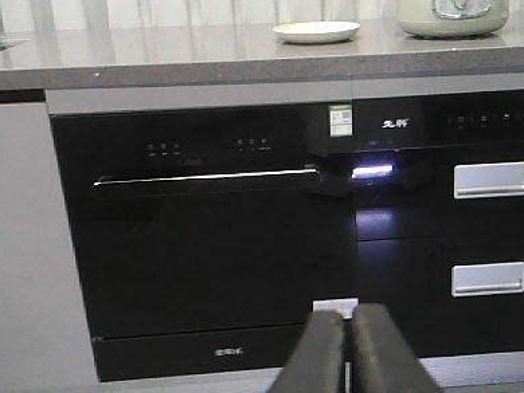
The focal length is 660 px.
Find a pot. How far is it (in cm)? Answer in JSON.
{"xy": [448, 4], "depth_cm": 136.6}
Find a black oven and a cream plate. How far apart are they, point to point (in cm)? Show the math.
Black oven: pixel (465, 212), depth ≈ 143.7 cm
Cream plate: pixel (311, 31), depth ≈ 154.0 cm
Difference across the image ≈ 53.6 cm
Depth difference = 154.0 - 143.7 = 10.3 cm
Straight-line distance = √(difference across the image² + depth difference²) = √(53.6² + 10.3²) = 54.6 cm
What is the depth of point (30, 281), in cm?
140.5
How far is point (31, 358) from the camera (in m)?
1.467
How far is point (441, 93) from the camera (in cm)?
133.7
